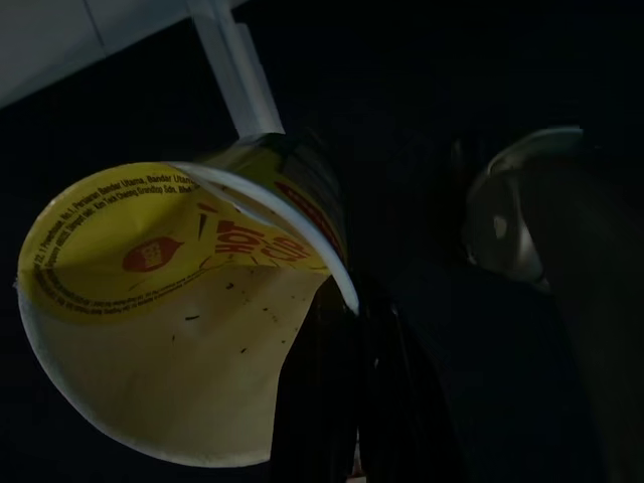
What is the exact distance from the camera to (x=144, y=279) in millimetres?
119

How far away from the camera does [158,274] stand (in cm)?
12.4

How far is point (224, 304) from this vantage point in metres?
0.151

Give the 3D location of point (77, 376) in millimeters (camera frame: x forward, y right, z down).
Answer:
(89, -54, 30)

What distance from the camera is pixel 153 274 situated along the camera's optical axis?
4.81 inches

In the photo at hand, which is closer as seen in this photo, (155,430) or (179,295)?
(155,430)

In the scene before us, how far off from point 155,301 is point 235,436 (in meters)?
0.048

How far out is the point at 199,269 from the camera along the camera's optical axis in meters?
0.143

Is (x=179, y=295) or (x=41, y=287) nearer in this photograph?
(x=41, y=287)

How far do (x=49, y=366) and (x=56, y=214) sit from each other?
1.27 inches

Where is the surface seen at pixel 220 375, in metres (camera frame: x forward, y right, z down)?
(0.127, -0.033, 0.042)

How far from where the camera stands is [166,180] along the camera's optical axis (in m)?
0.088

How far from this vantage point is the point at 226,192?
0.086 m

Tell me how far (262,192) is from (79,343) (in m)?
0.057

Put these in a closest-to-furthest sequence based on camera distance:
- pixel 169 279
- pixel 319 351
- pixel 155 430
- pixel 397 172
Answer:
pixel 319 351 < pixel 155 430 < pixel 169 279 < pixel 397 172

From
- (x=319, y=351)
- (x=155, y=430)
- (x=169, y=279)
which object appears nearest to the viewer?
(x=319, y=351)

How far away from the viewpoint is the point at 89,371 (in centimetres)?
9.3

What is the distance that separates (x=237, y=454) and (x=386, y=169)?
564 mm

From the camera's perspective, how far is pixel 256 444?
0.334ft

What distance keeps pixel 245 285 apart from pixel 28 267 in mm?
84

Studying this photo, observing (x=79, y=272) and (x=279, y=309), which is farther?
(x=279, y=309)

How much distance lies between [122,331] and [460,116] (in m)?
0.589

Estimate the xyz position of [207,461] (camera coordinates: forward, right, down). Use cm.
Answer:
(9.6, -2.8, 5.2)
